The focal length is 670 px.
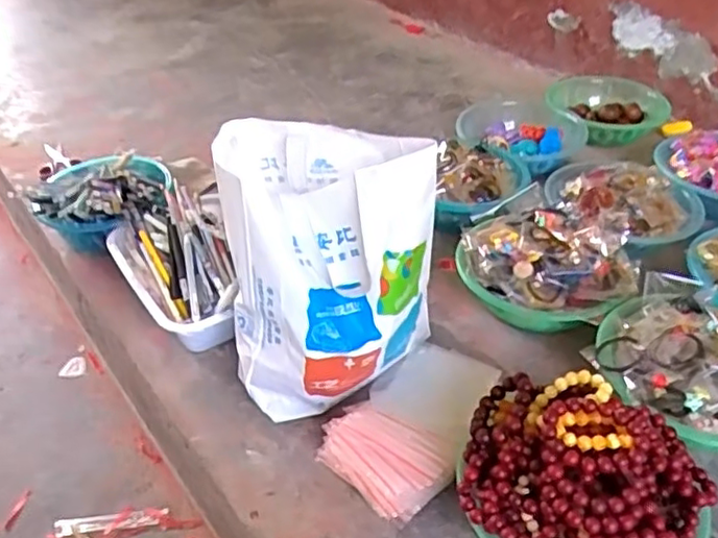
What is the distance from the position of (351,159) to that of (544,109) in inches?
28.20

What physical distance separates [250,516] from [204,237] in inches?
15.90

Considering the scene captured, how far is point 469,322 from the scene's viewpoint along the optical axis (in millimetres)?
983

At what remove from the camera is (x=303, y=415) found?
834mm

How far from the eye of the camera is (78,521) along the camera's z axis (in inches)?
37.33

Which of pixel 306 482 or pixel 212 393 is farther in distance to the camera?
pixel 212 393

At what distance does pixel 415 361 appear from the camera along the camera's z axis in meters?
0.866

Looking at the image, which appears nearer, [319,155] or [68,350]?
[319,155]

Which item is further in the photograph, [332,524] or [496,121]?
[496,121]

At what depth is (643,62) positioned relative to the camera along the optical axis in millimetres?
1433

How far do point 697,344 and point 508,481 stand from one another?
307mm

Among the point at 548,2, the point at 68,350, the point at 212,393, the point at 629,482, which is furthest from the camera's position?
the point at 548,2

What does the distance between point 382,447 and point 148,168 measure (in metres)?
0.789

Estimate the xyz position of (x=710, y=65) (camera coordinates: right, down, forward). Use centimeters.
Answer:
(68.9, -40.0, 132.0)

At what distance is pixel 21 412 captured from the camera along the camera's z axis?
1126 millimetres

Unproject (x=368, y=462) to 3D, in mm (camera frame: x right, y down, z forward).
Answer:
(11, 208, 723)

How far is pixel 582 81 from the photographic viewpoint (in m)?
1.459

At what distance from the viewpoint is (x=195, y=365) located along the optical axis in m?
0.927

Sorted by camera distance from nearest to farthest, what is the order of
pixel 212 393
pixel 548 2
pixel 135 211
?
pixel 212 393, pixel 135 211, pixel 548 2

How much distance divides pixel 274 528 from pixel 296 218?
341 millimetres

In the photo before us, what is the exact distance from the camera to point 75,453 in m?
1.065

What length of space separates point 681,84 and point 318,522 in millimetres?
1175

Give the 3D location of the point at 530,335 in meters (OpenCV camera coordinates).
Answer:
(0.241, 0.093, 0.942)
